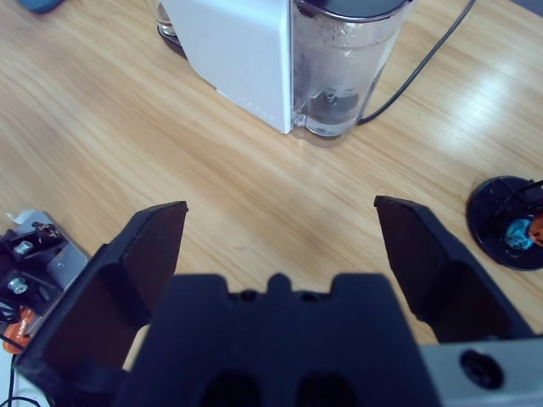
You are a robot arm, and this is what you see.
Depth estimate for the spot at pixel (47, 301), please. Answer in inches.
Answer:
The spot at pixel (47, 301) sits 10.9 in from the camera.
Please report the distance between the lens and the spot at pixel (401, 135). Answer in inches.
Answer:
From the viewpoint of this photo, the spot at pixel (401, 135) is 12.8 in away.
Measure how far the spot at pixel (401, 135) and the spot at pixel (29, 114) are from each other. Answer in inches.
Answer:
From the spot at pixel (401, 135) to the spot at pixel (29, 114) it is 21.1 in.
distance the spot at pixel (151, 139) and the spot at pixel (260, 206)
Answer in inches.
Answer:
The spot at pixel (151, 139) and the spot at pixel (260, 206) are 7.1 in apart.
